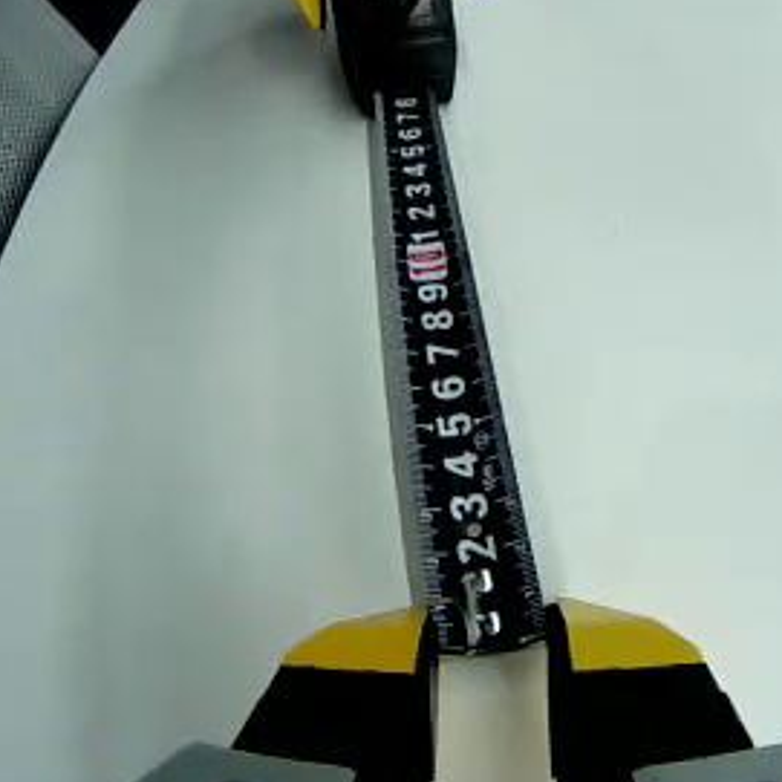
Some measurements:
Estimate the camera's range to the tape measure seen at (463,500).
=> approx. 12.8 cm
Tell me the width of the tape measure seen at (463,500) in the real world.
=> approx. 2.5 cm
